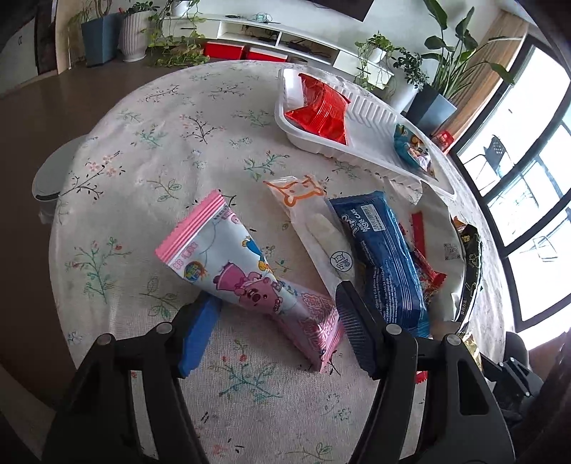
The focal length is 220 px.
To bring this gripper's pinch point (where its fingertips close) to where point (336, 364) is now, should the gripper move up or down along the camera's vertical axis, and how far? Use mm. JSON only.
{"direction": "down", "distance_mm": 52}

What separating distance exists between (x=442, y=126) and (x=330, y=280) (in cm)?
256.6

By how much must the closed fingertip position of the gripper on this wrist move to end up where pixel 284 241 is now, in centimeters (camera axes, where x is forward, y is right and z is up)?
(2.5, 0.4, 2.6)

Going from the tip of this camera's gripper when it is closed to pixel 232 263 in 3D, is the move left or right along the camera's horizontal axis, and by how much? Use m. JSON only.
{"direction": "left", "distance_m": 0.020}

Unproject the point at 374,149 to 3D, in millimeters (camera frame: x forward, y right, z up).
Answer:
(271, 132, 110)

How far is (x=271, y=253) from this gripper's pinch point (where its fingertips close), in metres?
0.03

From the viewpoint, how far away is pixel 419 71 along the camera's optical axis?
1306 millimetres

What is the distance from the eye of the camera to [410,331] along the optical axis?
0.12 meters

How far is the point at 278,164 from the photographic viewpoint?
0.645 ft

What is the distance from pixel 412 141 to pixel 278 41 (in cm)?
171.2

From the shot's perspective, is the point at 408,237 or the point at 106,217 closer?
the point at 106,217

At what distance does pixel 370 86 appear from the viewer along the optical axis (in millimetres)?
1460

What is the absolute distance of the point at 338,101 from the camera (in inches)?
8.00

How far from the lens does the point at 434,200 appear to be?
0.19 metres

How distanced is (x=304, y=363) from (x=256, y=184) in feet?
0.45

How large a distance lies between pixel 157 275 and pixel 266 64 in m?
0.43

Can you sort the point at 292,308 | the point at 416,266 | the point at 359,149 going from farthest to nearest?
the point at 359,149 > the point at 416,266 > the point at 292,308

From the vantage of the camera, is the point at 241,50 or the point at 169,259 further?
the point at 241,50

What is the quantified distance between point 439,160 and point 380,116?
0.19 m

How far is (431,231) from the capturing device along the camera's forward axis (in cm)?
18.6

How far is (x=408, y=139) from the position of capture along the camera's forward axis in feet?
0.90

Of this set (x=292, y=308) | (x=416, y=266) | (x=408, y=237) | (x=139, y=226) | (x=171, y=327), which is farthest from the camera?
(x=408, y=237)

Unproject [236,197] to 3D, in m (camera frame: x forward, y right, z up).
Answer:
(0.163, -0.032, 0.024)

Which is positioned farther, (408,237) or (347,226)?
(408,237)

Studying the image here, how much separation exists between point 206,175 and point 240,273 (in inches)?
4.07

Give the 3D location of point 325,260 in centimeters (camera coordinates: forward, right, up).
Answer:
(14.2, 3.1, -2.1)

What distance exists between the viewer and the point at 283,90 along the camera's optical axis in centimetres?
22.0
